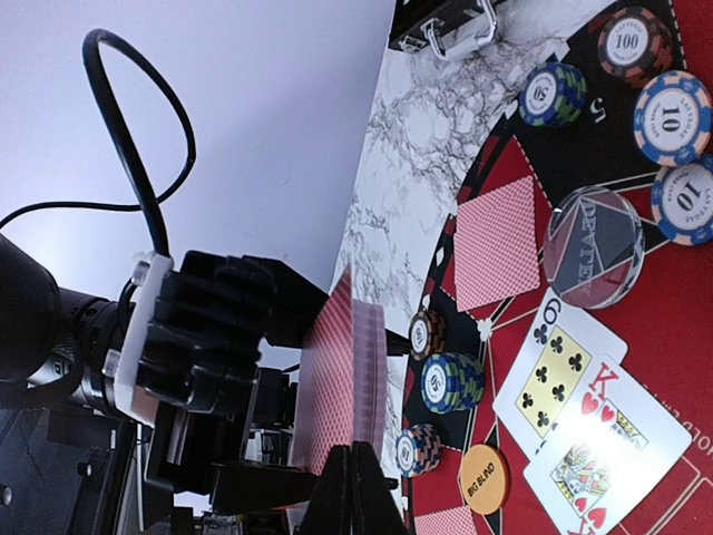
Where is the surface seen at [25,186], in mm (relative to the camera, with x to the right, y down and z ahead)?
(-595, -144, 527)

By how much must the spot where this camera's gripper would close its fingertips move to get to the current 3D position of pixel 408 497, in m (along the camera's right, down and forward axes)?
(0.054, 0.159, 0.209)

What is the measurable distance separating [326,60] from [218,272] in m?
0.58

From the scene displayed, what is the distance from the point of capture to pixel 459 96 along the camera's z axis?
31.2 cm

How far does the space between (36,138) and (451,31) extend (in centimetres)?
67.6

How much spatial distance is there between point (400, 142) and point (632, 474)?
40.1cm

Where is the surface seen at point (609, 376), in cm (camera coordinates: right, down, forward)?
(12.2, 5.2, 14.5)

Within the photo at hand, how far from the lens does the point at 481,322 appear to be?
0.25 metres

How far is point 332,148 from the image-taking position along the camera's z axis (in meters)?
0.62

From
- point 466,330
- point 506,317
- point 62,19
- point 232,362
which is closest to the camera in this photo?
point 232,362

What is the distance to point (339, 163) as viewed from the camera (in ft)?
2.07

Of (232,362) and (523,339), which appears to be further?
(523,339)

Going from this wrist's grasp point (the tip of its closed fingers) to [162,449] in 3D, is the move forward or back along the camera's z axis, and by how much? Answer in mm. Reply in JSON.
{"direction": "forward", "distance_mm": 31}

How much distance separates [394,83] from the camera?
1.555 ft

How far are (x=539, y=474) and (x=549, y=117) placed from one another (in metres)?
0.20

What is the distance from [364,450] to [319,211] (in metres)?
0.60

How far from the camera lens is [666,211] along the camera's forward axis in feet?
0.40

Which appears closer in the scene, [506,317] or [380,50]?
[506,317]

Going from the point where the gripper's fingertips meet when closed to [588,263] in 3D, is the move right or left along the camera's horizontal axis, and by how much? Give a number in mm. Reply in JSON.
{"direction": "right", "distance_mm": 116}

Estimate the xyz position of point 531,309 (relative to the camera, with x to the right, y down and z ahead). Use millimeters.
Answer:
(108, 26, 206)

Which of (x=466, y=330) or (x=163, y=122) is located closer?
(x=466, y=330)

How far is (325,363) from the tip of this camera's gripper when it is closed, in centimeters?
5.5

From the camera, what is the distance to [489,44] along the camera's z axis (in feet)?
0.85

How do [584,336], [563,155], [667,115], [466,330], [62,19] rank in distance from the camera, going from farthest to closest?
[62,19]
[466,330]
[563,155]
[584,336]
[667,115]

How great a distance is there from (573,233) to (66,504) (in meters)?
5.23

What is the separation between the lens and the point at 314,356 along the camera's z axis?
0.536ft

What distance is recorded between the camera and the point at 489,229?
0.25 m
